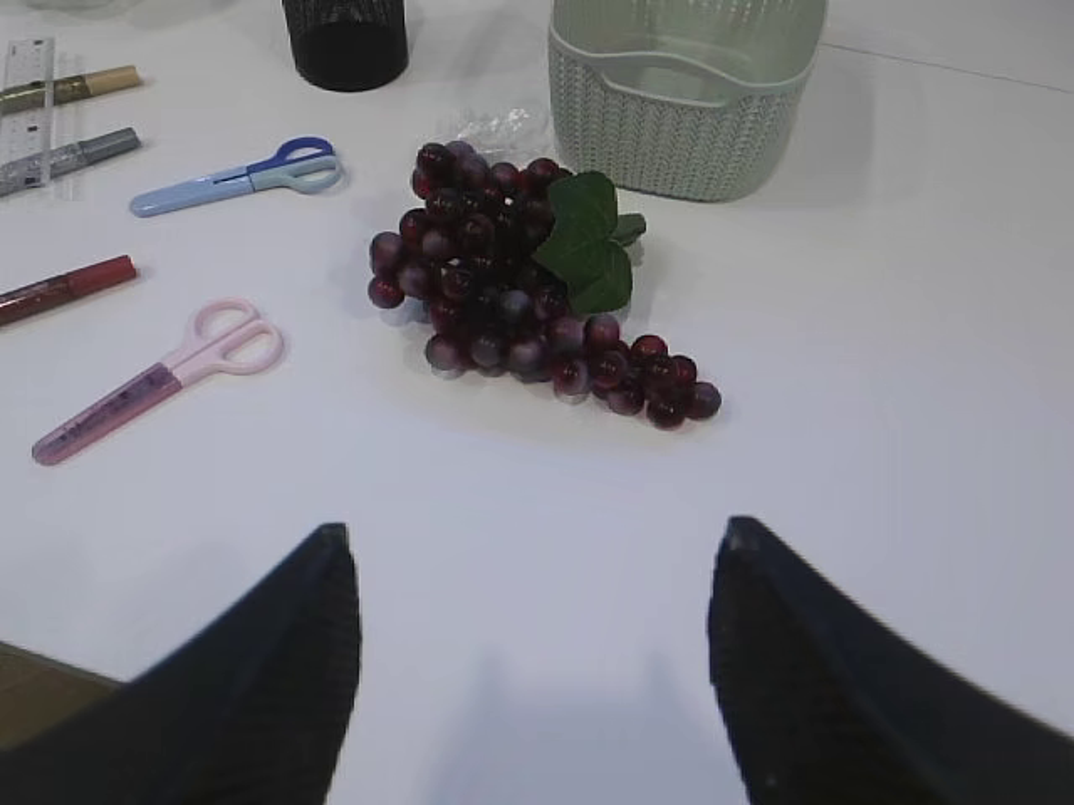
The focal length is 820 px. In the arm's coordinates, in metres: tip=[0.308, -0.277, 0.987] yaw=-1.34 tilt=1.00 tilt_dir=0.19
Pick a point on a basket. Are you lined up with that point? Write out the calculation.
Basket: at (677, 93)
Going straight down, the gripper lands at: (480, 764)
Gap right in the picture: about 0.099 m
Gap up in the picture: about 0.331 m
Picture right, in the arm's axes = (cos(yaw), sin(yaw)) = (cos(-1.34), sin(-1.34)) = (0.229, -0.973)
Picture up, in the arm's axes = (-sin(yaw), cos(yaw)) = (0.973, 0.229)
Move = gap right * picture right + gap up * picture up = 0.099 * (0.229, -0.973) + 0.331 * (0.973, 0.229) = (0.345, -0.021) m
Goal = tip + move = (0.308, -0.277) + (0.345, -0.021) = (0.653, -0.298) m
Length of the move = sqrt(0.345^2 + (-0.021)^2) = 0.346 m
Lined up (within 0.02 m)? 0.346 >= 0.02, so no
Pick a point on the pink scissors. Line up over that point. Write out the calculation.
Pink scissors: at (203, 356)
Going straight down, the gripper lands at: (480, 764)
Gap right in the picture: about -0.140 m
Gap up in the picture: about 0.189 m
Picture right, in the arm's axes = (cos(yaw), sin(yaw)) = (cos(-1.34), sin(-1.34)) = (0.229, -0.973)
Picture up, in the arm's axes = (-sin(yaw), cos(yaw)) = (0.973, 0.229)
Move = gap right * picture right + gap up * picture up = -0.140 * (0.229, -0.973) + 0.189 * (0.973, 0.229) = (0.152, 0.180) m
Goal = tip + move = (0.308, -0.277) + (0.152, 0.180) = (0.460, -0.097) m
Length of the move = sqrt(0.152^2 + 0.180^2) = 0.236 m
Lined up to begin with (within 0.02 m)? 0.236 >= 0.02, so no
